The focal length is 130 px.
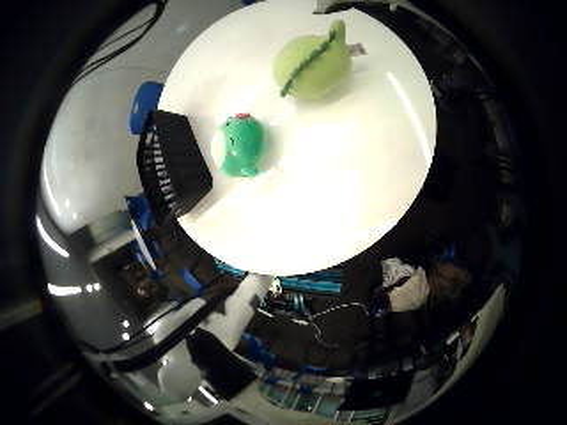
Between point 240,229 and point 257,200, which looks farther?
point 240,229

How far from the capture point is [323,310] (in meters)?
1.345

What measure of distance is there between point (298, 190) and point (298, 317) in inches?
28.81

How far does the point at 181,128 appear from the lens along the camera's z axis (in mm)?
321

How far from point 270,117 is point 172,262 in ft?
15.431

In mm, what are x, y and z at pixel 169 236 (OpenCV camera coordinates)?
(-2689, 645, 2604)

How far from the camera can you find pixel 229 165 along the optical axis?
0.783ft

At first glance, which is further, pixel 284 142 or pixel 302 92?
pixel 284 142

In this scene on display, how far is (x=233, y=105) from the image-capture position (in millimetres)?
281

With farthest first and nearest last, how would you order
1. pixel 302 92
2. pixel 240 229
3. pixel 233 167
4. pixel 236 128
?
pixel 240 229 → pixel 233 167 → pixel 236 128 → pixel 302 92

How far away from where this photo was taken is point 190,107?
33.4 cm

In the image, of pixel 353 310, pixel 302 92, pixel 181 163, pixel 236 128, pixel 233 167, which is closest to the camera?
pixel 302 92

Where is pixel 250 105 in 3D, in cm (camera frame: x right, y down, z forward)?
(-7.2, -25.2, 26.6)

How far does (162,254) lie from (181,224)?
9.103ft

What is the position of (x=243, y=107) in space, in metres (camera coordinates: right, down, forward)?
(-0.091, -0.255, 0.273)

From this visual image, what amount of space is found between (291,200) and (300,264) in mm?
181

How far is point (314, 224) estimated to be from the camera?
30.1cm

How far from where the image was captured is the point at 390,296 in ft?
2.186

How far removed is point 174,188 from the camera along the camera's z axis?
0.259 m

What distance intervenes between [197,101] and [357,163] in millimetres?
510

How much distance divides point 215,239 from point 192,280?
1.804 m

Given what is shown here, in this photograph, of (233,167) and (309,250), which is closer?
(233,167)

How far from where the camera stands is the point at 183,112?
353mm
